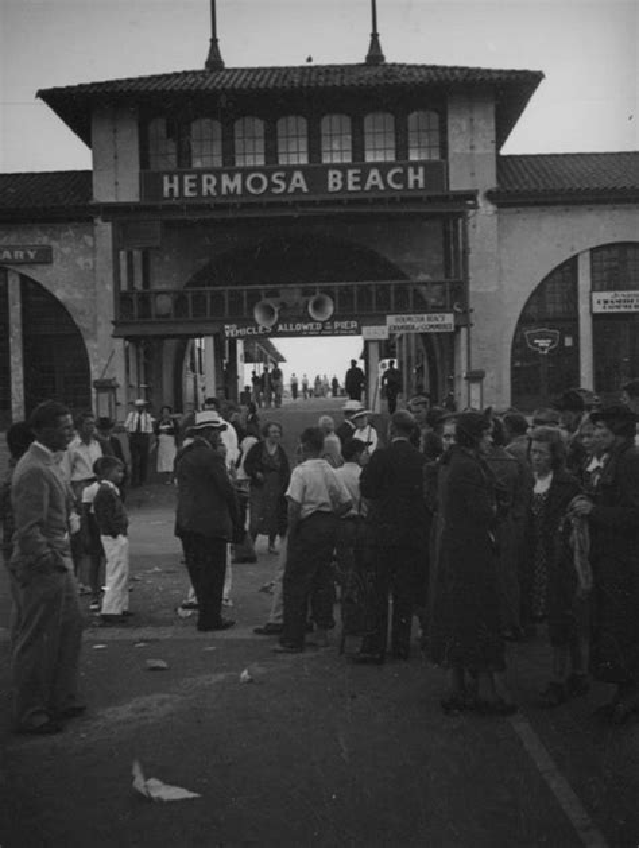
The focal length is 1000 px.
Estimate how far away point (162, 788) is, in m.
4.844
